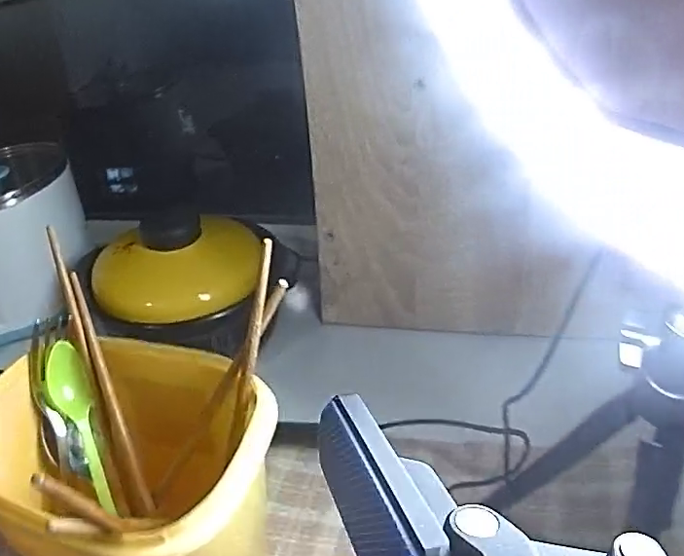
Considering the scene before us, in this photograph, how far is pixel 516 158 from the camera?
43.6 centimetres

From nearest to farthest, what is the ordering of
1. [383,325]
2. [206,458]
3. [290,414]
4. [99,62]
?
1. [206,458]
2. [290,414]
3. [383,325]
4. [99,62]

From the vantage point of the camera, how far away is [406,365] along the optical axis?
0.483 metres

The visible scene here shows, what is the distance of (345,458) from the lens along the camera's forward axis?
0.102 meters

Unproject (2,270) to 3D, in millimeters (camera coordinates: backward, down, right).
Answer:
(-475, -5, -301)

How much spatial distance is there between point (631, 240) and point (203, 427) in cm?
20.8

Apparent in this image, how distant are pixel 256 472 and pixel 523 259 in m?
0.313

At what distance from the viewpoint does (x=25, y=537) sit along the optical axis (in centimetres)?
21.7

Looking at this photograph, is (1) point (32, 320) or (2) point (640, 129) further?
(1) point (32, 320)

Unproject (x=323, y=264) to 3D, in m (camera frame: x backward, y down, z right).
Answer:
(-0.508, -0.011, -0.016)

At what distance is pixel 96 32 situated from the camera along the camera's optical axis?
54.5 centimetres

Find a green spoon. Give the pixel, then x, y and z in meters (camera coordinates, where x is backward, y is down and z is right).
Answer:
(72,390), at (-0.291, 0.062, -0.140)

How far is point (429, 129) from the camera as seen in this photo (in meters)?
0.440

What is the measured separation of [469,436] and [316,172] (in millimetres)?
232

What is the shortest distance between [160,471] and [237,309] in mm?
156

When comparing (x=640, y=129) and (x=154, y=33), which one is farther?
(x=154, y=33)

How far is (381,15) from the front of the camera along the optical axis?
40.7 centimetres

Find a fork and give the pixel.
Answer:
(45, 342)

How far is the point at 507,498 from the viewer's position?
31.2 cm
